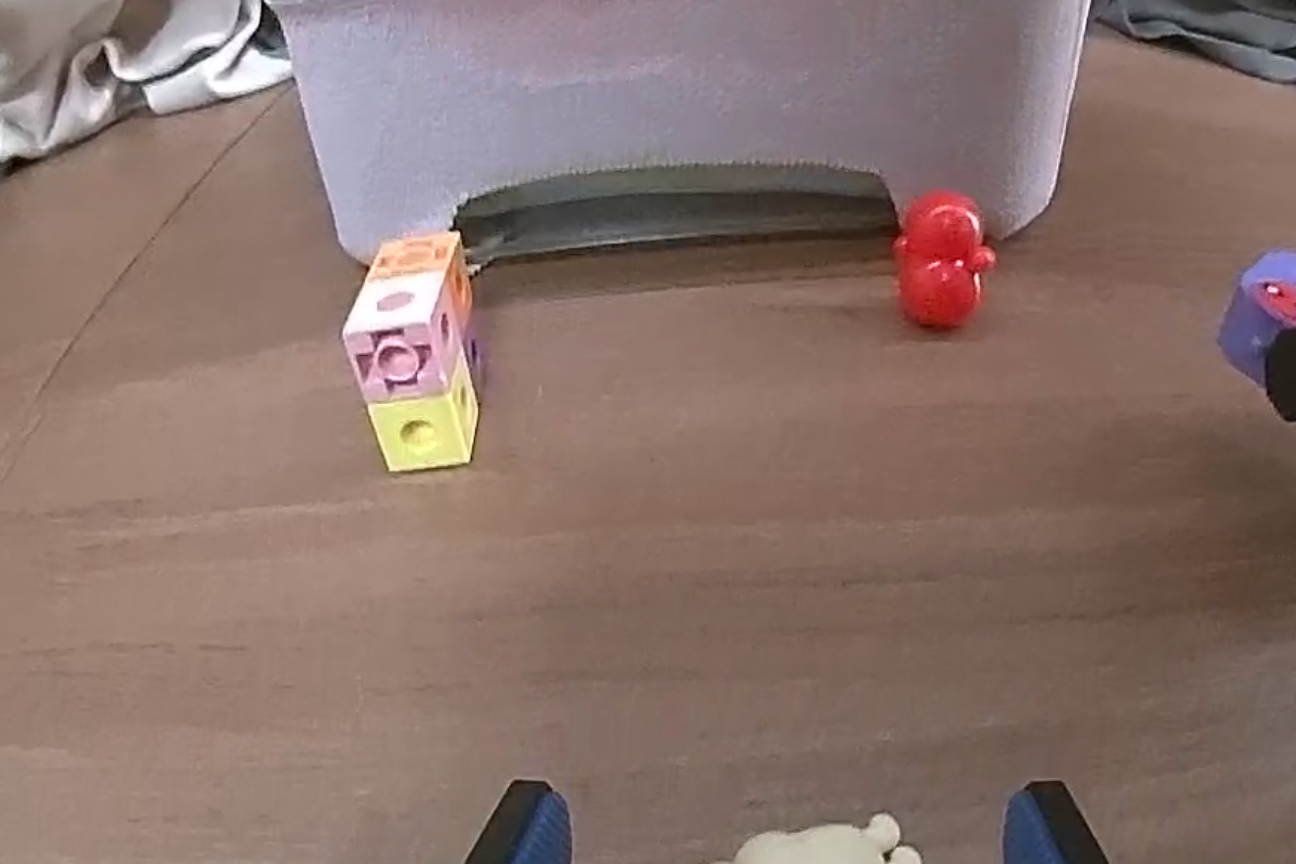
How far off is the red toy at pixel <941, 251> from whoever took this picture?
8.6 inches
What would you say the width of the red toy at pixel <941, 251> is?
1.0 inches
